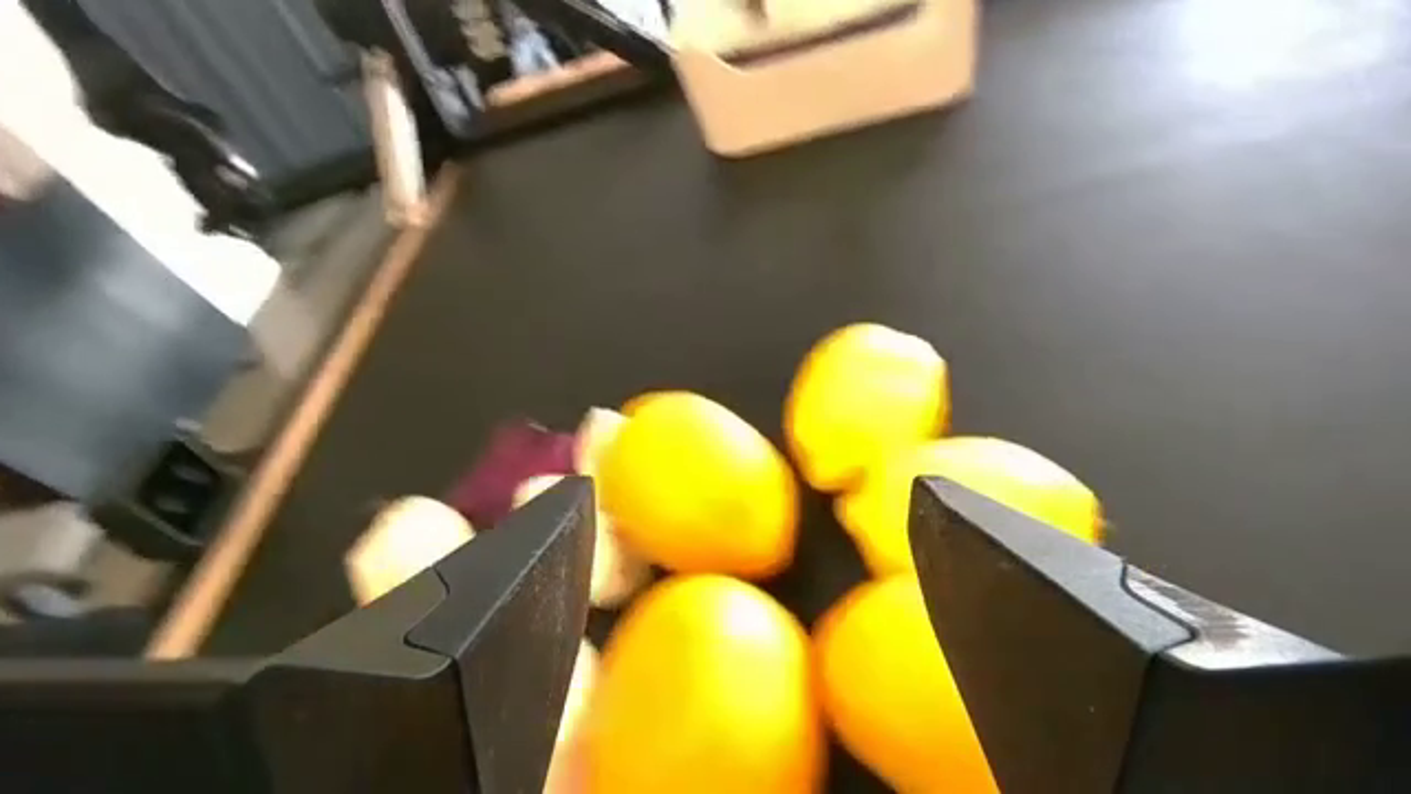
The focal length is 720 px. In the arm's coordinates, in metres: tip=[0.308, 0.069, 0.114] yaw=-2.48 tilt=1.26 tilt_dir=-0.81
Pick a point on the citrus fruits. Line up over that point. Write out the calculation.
Citrus fruits: pixel (695, 490)
Going straight down, the gripper lands at: (873, 779)
Gap right in the image ≈ -0.039 m
Gap up in the image ≈ 0.086 m
Image right, in the arm's axes = (cos(yaw), sin(yaw)) = (cos(-2.48), sin(-2.48)) = (-0.789, -0.614)
Image up, in the arm's axes = (-sin(yaw), cos(yaw)) = (0.614, -0.789)
Move = gap right × image right + gap up × image up = -0.039 × (-0.789, -0.614) + 0.086 × (0.614, -0.789) = (0.084, -0.044) m
Goal = tip + move = (0.308, 0.069) + (0.084, -0.044) = (0.392, 0.025) m
Distance to move = √(0.084² + (-0.044)²) = 0.095 m
Lined up already (within 0.02 m)? 0.095 ≥ 0.02, so no
